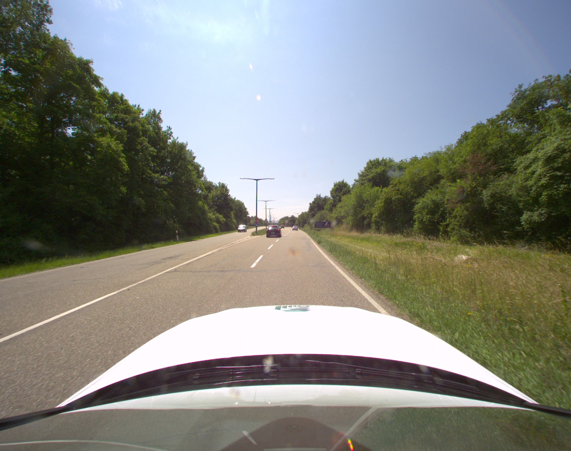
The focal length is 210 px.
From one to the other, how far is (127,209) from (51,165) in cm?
595

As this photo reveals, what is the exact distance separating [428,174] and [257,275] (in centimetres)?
2387

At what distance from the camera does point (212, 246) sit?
1643 centimetres

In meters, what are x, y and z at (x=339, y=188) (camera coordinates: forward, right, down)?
(51.99, 12.13, -8.54)

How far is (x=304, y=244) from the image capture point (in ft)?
56.0

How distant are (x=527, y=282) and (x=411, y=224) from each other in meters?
21.6

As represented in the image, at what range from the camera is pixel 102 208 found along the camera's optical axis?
1533 cm

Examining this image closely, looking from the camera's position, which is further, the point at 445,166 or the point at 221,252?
the point at 445,166

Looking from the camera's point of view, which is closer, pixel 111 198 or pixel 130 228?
pixel 111 198

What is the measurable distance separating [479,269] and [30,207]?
2146 centimetres

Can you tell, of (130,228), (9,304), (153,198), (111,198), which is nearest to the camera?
(9,304)

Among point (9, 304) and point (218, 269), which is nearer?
point (9, 304)

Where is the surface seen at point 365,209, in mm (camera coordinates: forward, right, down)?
(34044, 12052, -2326)

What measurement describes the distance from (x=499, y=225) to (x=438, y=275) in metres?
14.2

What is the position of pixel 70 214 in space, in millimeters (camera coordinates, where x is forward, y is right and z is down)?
(14495, -14835, -651)

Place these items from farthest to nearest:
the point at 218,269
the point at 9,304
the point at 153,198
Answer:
the point at 153,198
the point at 218,269
the point at 9,304

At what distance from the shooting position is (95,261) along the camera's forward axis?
10514 mm

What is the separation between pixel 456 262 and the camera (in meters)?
4.78

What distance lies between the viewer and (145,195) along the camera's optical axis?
22.1 metres

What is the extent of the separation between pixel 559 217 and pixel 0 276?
25035 millimetres

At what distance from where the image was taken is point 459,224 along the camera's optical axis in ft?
59.0

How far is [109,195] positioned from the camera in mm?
15379

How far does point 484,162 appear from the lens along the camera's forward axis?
732 inches
